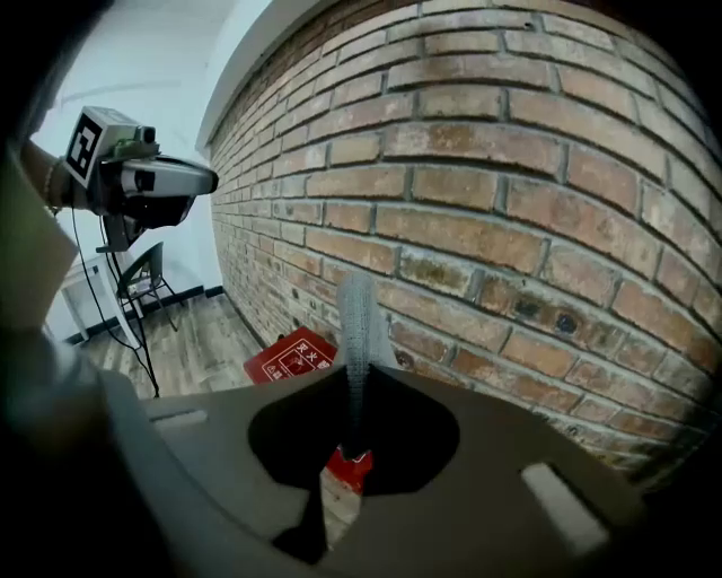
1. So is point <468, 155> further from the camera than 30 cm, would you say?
No.
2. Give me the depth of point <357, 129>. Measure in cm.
23.2 cm.
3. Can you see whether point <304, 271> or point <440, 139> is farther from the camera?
Point <304, 271>.
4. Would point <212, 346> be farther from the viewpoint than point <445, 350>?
Yes.
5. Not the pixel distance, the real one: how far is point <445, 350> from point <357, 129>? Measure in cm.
39.8 cm.
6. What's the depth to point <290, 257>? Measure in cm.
45.7 cm.
